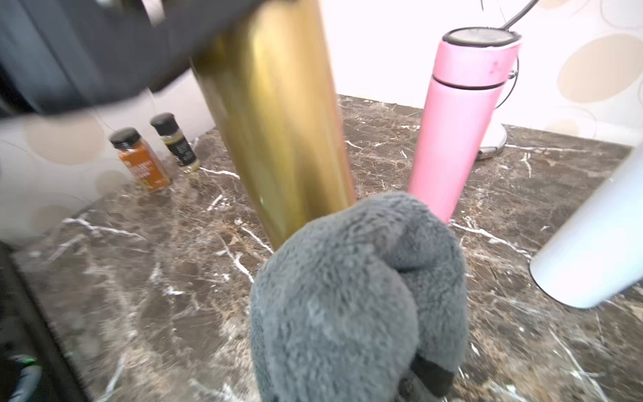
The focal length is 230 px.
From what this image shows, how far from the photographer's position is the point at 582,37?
1.298 feet

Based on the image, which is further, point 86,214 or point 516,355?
point 86,214

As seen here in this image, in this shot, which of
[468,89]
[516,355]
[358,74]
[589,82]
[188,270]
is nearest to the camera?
[468,89]

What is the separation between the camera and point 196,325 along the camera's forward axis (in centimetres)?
27.7

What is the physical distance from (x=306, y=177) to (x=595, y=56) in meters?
0.609

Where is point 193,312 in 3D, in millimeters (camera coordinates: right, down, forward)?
(-159, 129, 290)

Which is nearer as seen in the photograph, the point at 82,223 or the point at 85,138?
the point at 82,223

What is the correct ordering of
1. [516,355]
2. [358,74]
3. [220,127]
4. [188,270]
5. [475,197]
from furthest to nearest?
[358,74] → [475,197] → [188,270] → [516,355] → [220,127]

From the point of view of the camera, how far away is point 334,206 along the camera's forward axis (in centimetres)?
12.3

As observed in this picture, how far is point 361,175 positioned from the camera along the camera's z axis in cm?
42.9

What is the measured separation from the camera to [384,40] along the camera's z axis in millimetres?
570

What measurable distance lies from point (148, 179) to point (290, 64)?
46.9cm

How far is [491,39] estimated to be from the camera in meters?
0.183

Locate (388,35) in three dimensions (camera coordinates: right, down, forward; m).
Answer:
(0.162, -0.372, 0.559)

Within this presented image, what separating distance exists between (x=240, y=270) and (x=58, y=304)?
0.248 meters

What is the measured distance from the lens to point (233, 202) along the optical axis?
416 mm

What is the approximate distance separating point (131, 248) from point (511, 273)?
0.539m

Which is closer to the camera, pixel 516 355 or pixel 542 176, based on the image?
pixel 516 355

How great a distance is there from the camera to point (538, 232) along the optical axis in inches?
12.34

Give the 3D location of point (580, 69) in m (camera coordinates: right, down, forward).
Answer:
(0.475, -0.225, 0.417)

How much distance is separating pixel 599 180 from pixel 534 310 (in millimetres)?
280

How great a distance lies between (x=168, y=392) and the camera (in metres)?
0.236

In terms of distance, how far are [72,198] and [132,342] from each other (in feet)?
1.238
